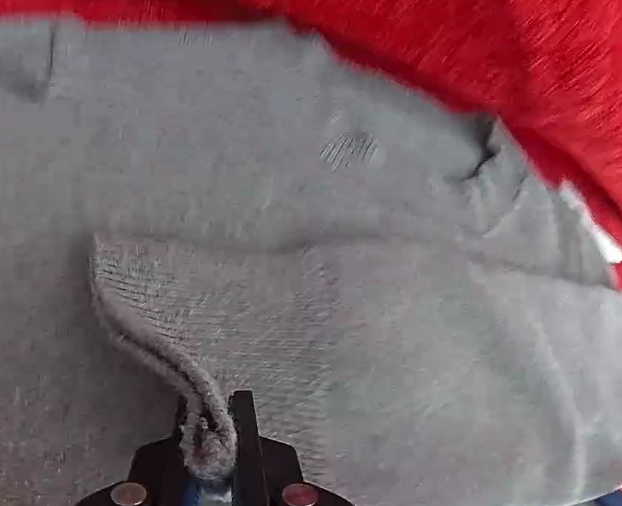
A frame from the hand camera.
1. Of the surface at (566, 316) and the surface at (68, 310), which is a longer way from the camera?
The surface at (566, 316)
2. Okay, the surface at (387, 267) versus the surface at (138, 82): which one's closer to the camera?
The surface at (138, 82)
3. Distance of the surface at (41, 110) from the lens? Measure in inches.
4.8 inches
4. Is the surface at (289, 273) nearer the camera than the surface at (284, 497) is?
No
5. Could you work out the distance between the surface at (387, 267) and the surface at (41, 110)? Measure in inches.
5.3 inches
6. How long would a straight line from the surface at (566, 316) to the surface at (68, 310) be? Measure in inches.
9.9 inches
